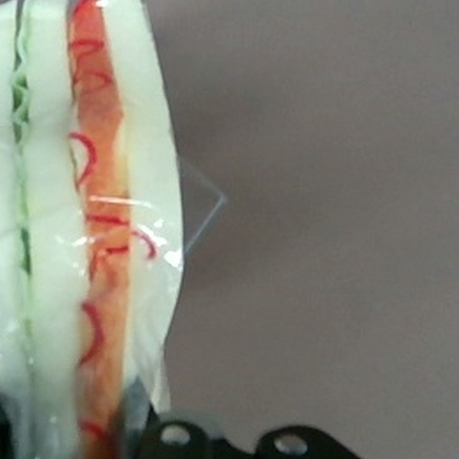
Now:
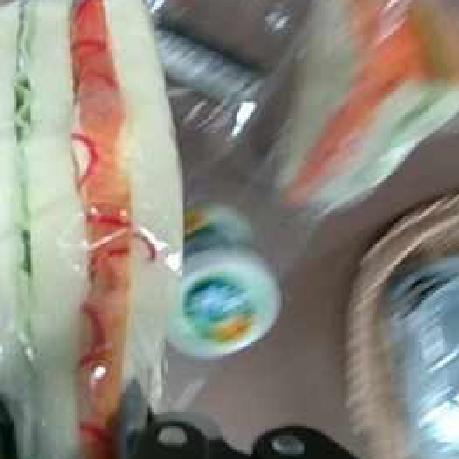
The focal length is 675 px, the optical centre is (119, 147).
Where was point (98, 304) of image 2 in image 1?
moved
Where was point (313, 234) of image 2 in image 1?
out of view
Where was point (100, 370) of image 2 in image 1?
moved
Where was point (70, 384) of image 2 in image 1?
moved
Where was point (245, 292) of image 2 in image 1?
out of view
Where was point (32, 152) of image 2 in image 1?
moved
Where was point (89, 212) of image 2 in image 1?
moved
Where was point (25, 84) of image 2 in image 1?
moved
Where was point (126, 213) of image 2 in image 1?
moved
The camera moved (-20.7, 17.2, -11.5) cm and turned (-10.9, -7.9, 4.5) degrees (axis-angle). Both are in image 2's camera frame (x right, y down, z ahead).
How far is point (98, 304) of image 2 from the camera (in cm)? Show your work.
Same point in image 1: it moved, so can't triangulate
Depth by eye ≈ 13.4 cm
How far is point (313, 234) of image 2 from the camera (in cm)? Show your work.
Same point in image 1: out of view, so can't triangulate
Depth by eye ≈ 58.7 cm
